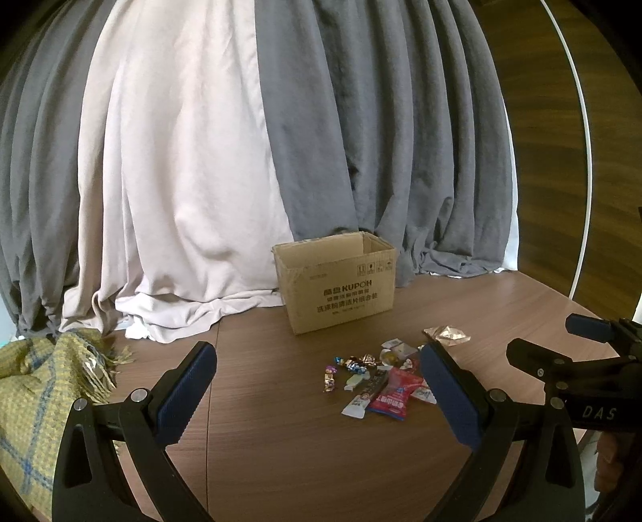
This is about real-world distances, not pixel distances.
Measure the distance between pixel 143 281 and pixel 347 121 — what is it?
588 millimetres

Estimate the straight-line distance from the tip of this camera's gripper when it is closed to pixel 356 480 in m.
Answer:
0.226

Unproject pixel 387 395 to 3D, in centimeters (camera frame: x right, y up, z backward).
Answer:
(9.8, -17.4, -30.9)

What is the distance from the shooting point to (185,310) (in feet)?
1.788

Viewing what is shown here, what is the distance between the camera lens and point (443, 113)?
0.464 m

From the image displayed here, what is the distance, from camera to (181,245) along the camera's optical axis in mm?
485

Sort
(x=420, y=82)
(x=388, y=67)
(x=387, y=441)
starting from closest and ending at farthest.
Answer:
1. (x=387, y=441)
2. (x=388, y=67)
3. (x=420, y=82)

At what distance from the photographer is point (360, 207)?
22.22 inches

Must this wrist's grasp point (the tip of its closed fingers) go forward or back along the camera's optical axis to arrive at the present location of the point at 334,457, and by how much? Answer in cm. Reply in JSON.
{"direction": "forward", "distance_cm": 11.1}

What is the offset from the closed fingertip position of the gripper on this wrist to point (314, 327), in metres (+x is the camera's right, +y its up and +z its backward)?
(-0.007, -0.078, -0.364)

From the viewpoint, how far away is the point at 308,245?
0.572m

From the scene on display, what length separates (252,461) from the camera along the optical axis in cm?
23.8

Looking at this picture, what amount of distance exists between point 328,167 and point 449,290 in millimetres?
439

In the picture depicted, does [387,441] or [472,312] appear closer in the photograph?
[387,441]

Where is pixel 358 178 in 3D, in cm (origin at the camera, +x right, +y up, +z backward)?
(9.2, 21.0, -52.2)

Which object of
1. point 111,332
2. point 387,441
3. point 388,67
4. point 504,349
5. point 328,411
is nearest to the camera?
point 387,441

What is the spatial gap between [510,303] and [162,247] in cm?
82.5

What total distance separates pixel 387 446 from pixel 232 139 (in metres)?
0.556

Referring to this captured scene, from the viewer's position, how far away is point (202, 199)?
0.458 m

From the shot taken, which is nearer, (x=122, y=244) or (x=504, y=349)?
(x=504, y=349)

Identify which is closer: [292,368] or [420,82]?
[292,368]

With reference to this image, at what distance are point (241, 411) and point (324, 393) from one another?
131mm

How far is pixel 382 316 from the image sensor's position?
525mm

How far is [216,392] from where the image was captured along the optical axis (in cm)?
35.2

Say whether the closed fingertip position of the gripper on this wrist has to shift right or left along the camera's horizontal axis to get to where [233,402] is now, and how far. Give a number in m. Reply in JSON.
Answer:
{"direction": "left", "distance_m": 0.133}

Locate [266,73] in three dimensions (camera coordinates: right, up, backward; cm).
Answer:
(-11.7, 44.7, -41.4)

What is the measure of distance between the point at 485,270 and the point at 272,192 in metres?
0.666
